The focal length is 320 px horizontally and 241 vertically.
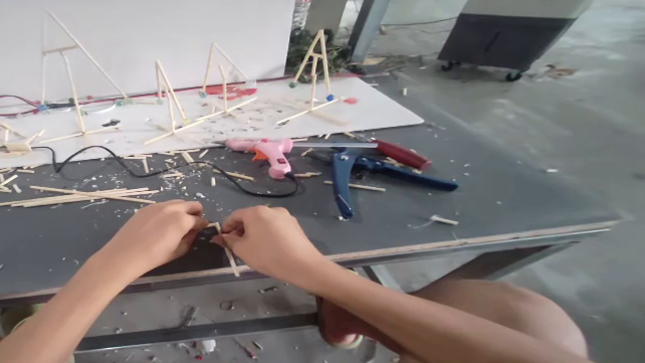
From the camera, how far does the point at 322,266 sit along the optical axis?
0.959ft

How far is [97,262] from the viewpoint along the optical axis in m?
0.241

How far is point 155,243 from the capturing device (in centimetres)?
27.2

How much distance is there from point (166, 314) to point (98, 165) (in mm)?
762

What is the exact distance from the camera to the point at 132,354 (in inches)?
30.09

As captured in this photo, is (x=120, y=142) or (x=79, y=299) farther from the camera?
(x=120, y=142)

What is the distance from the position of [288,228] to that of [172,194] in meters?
0.200

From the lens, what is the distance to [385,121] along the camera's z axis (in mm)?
671

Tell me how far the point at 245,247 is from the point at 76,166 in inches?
13.95

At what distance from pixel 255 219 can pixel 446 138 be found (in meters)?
0.448

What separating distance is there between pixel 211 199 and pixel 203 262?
0.118 meters

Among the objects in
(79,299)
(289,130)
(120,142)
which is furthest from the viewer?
(289,130)

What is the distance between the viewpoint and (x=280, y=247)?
0.294 metres

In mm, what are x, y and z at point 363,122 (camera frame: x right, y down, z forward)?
(63, -140, 663)

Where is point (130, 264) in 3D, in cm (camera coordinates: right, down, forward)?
(-16.8, 10.4, 25.5)

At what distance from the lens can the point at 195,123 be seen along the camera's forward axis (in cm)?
56.6

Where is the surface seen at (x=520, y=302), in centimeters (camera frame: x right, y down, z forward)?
(15.9, 14.3, 37.3)

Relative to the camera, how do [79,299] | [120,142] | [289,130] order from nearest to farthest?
[79,299]
[120,142]
[289,130]

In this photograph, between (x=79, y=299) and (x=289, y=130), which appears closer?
(x=79, y=299)

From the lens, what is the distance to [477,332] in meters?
0.281

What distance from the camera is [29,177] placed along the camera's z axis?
0.379 m

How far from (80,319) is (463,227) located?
44.0 centimetres

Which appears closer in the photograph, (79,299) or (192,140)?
(79,299)
